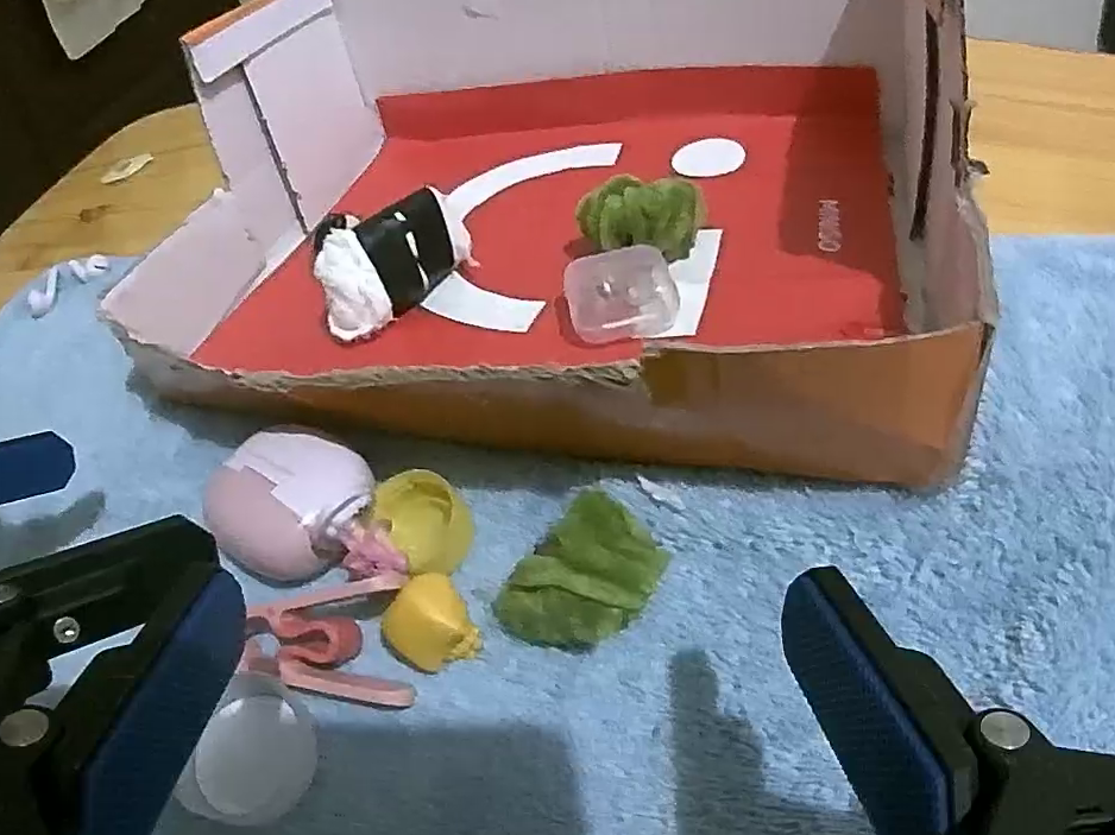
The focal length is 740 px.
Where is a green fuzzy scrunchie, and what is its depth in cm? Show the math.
Pixel: (663, 213)
Edges: (578, 203), (701, 224)
Apparent size = √((701 − 578)² + (224 − 203)²) = 125 px
Real size ≈ 4.4 cm
Distance = focal length × real size ÷ apparent size = 740 × 4.4 ÷ 125 = 26.0 cm
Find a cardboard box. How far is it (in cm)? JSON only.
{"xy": [504, 68], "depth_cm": 34.2}
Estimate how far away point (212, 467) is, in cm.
23.8
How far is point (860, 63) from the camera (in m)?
0.27
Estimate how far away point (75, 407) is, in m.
0.29
